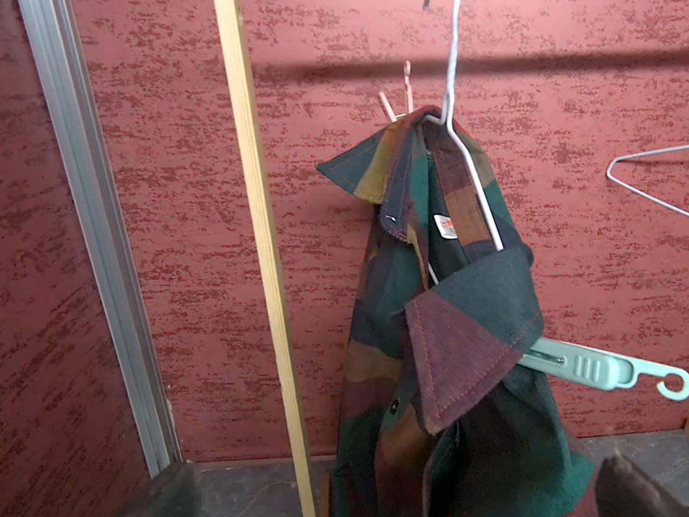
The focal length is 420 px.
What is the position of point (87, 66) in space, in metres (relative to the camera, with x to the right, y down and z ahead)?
(-0.272, -0.195, 0.483)

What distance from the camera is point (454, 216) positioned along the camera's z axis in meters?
0.30

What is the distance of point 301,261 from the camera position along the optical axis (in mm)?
559

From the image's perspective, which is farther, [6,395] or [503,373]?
[6,395]

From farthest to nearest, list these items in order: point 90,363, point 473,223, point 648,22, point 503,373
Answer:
point 90,363 > point 648,22 > point 473,223 > point 503,373

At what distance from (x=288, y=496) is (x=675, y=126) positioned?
2.244 feet

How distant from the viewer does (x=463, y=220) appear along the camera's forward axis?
0.29 metres

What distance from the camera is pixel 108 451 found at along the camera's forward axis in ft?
1.88

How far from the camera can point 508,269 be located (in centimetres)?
19.8

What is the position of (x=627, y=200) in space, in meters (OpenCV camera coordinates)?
(0.368, -0.071, 0.495)

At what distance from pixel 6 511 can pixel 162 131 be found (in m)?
0.37

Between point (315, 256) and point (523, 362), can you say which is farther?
point (315, 256)

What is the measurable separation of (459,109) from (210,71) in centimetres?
28.0

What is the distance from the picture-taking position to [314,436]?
0.68 metres

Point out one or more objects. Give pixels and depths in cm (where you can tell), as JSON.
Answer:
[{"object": "mint clothespin", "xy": [599, 370], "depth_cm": 15.9}, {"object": "plaid long-sleeve shirt", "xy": [450, 422]}, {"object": "pale pink clothespin", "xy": [409, 95], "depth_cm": 46.5}, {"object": "white wire hanger", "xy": [454, 34]}]

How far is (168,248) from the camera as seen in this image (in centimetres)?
56.4

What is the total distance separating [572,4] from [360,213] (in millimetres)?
324

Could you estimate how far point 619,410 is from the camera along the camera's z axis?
2.070ft
